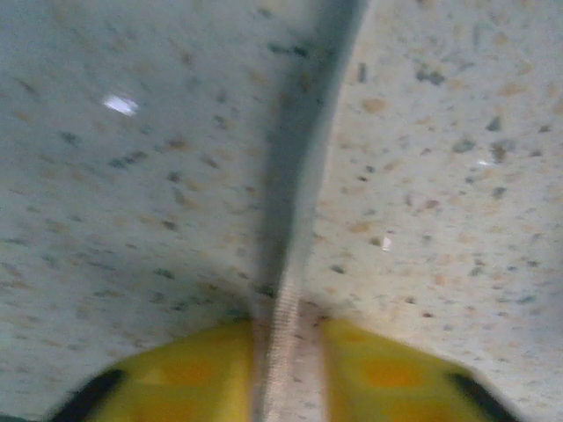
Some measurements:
Question: How far does the surface at column 1, row 173 lie from the point of view of this shot in millimetres? Format: JSON
Answer: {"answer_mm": 63}

Question: Check if the surface at column 453, row 348 is closer to camera than the surface at column 131, row 161. Format: JSON
Answer: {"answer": false}

Question: Need the closer of the surface at column 436, row 316 and the surface at column 109, row 219 to the camera. Format: JSON
Answer: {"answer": "surface at column 109, row 219"}

